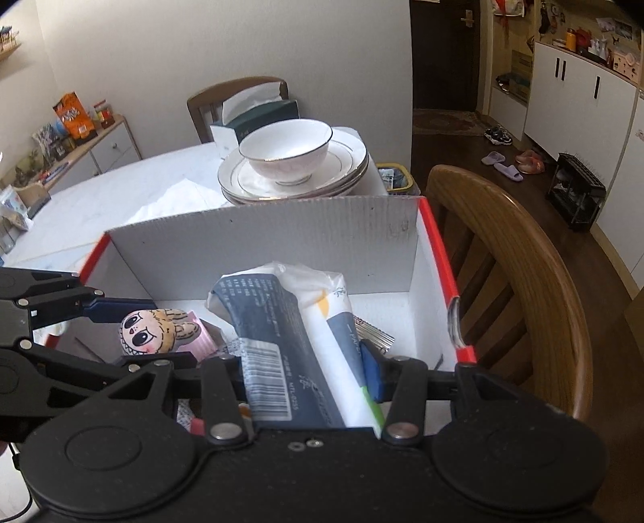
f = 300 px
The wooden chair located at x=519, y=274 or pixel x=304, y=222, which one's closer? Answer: Pixel x=304, y=222.
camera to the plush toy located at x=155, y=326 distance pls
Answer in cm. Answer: 17.1 cm.
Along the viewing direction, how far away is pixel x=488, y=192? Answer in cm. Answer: 32.4 cm.
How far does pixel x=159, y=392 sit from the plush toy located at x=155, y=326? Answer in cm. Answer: 12.1 cm.
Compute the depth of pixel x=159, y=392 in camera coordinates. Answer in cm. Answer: 6.7 cm.
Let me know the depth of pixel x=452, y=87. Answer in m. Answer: 2.220 m.
